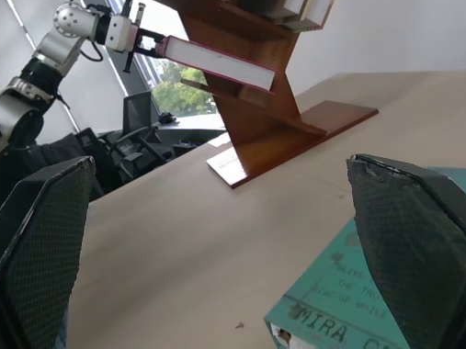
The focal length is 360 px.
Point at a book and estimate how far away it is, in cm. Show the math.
Location: (220, 62)
Edges: (161, 44), (272, 81)
Span in the image = sqrt((272 - 161)^2 + (81 - 44)^2) = 117 px
Physical span ≈ 16.3 cm
Depth = focal length * physical span / span in the image = 360 * 16.3 / 117 = 50.2 cm
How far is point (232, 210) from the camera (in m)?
0.52
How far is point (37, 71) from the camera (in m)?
0.55
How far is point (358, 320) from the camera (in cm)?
24.3
